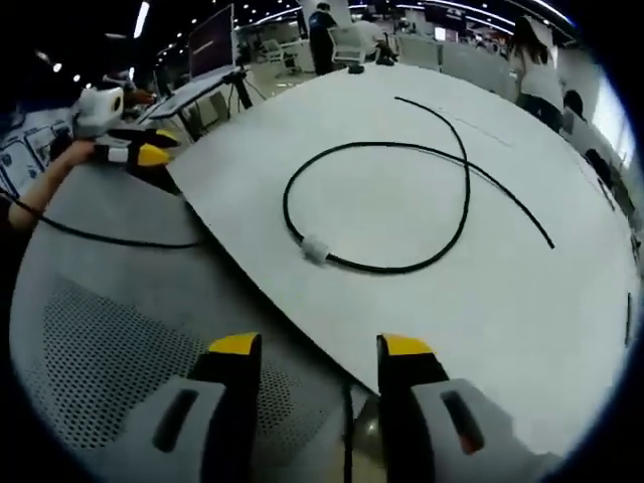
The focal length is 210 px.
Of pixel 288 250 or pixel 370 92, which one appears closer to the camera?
pixel 288 250

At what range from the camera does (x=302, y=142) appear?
379 millimetres

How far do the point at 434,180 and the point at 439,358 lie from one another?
24.8cm

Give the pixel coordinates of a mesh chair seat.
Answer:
[112,373]

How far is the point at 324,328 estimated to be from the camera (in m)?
0.201

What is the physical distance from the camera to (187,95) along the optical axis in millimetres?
409

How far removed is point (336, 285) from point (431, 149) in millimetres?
295

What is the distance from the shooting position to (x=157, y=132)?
22.5 cm

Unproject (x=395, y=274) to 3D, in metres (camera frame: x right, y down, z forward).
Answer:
(0.079, 0.032, 0.220)

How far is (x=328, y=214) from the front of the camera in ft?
0.900

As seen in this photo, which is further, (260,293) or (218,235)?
(218,235)

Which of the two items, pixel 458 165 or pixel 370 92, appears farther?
pixel 370 92

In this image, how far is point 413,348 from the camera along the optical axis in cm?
8.5

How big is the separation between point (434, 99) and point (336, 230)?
22.04 inches

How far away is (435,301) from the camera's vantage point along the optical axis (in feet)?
0.647

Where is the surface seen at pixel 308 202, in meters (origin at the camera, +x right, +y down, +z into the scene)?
(-0.020, -0.058, 0.291)

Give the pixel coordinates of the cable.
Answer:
(286, 200)

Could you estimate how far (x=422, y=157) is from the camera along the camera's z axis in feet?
1.036

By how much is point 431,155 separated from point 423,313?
0.897ft

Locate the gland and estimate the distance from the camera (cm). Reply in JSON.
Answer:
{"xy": [314, 249], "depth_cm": 23.1}
